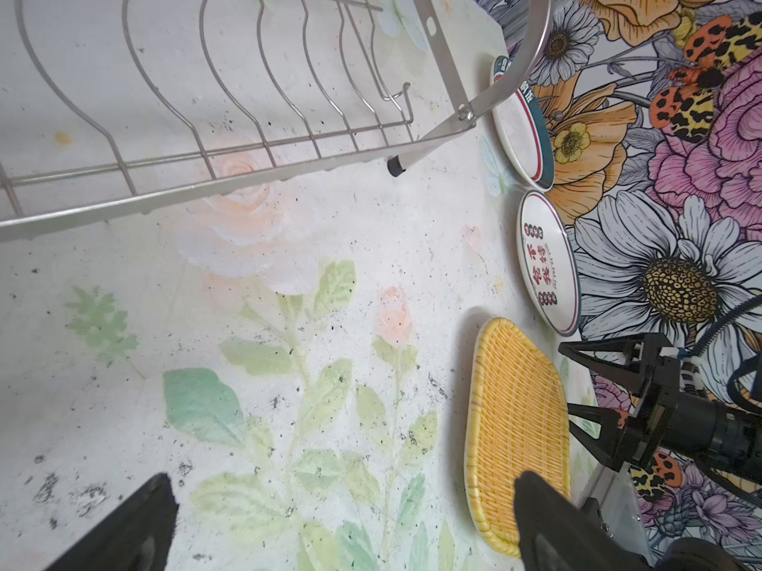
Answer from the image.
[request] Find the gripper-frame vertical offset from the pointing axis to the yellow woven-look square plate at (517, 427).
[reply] 6.9 in down
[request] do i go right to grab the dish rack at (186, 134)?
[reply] No
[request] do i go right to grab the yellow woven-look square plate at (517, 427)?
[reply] Yes
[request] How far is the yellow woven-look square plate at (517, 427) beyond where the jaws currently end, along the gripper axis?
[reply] 7.5 in
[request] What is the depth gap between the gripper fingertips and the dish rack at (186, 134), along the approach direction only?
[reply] 6.1 in
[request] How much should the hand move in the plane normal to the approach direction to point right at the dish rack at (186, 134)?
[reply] 3.7 in left, 3.0 in up
